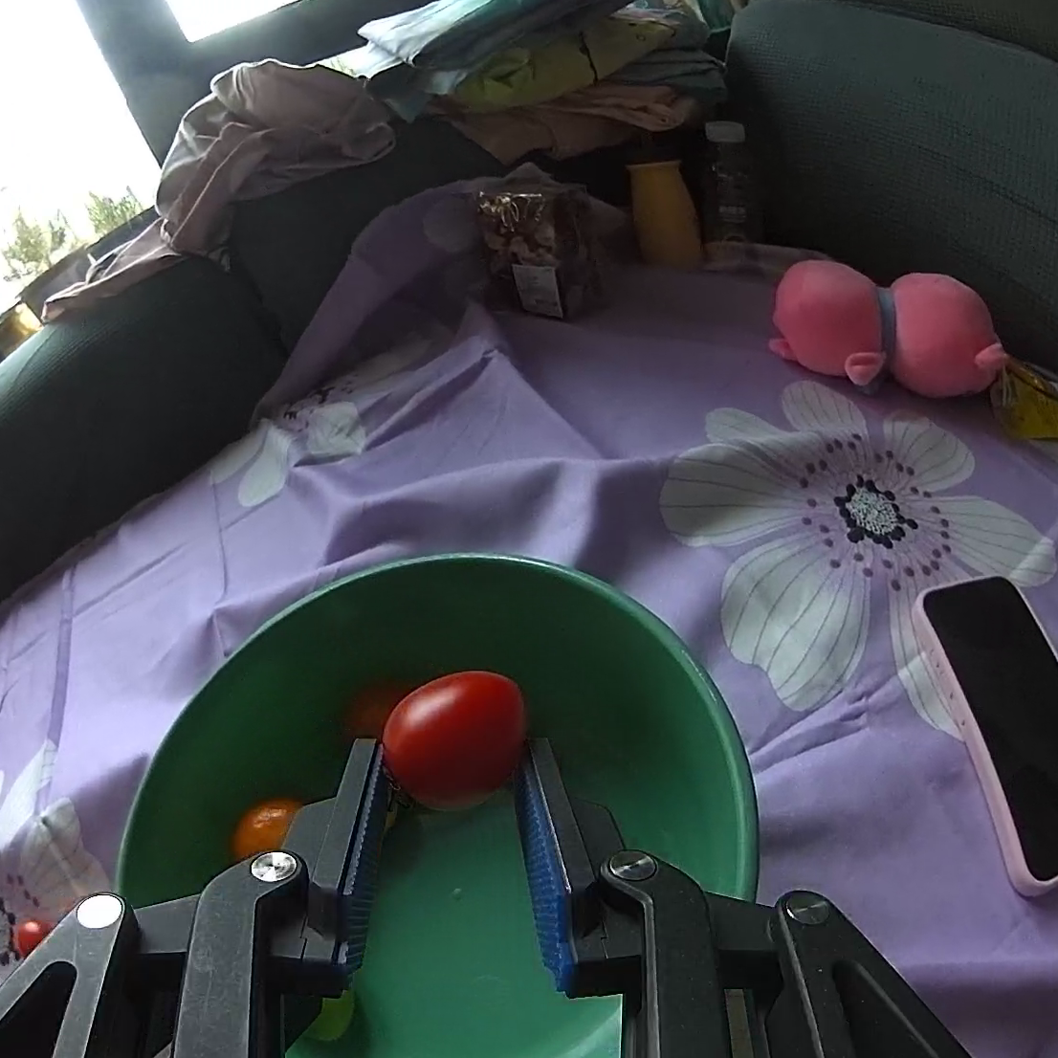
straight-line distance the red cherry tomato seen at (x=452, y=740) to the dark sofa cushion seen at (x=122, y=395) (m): 0.550
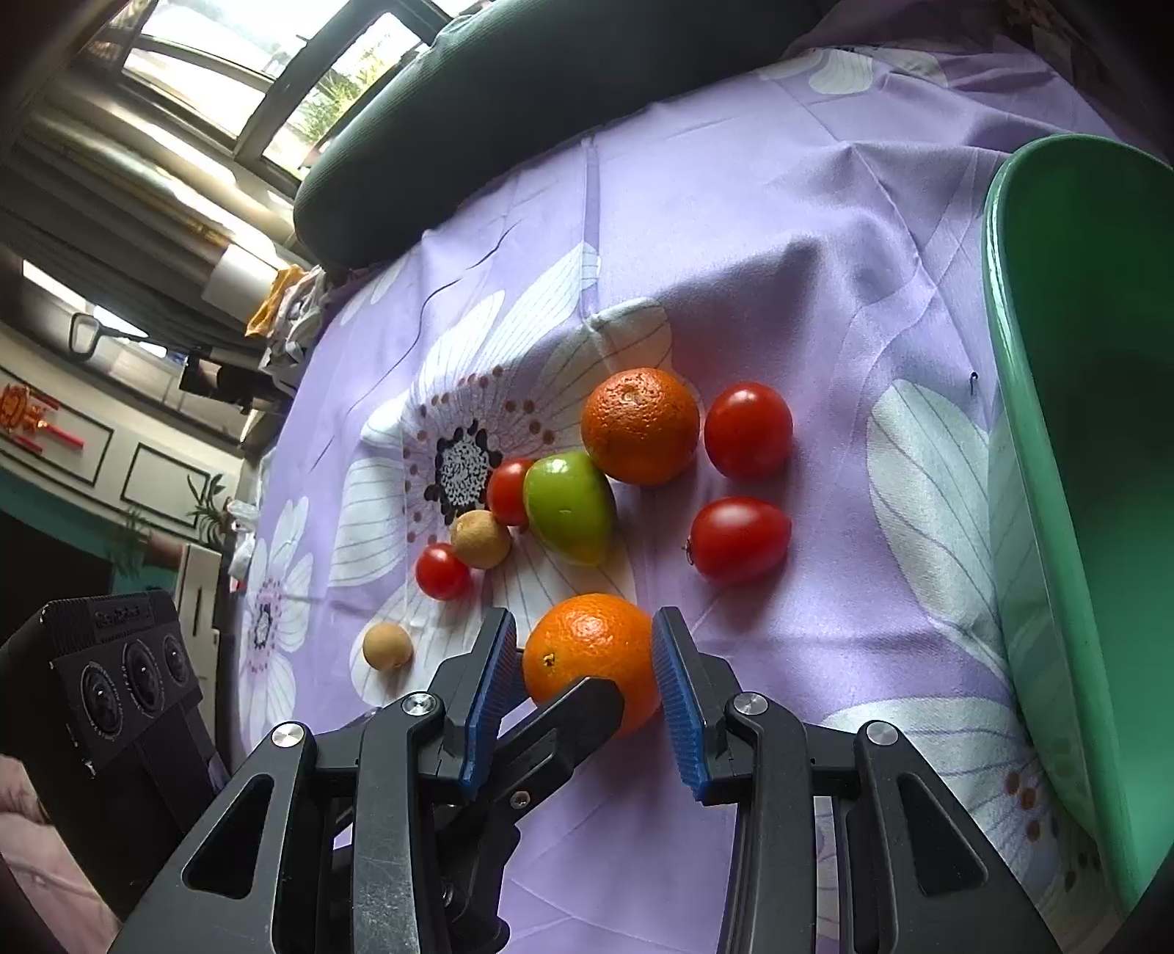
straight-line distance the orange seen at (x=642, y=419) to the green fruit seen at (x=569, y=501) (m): 0.038
